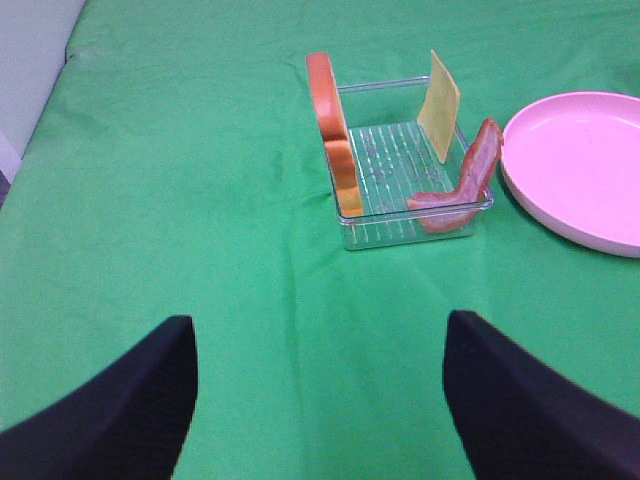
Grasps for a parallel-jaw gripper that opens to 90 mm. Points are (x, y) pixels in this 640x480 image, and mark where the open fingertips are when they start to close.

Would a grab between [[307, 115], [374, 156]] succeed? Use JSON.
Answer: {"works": false, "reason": "finger_hits_object"}

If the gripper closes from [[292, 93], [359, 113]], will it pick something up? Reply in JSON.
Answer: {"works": true}

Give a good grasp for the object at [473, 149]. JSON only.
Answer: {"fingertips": [[293, 132], [386, 138]]}

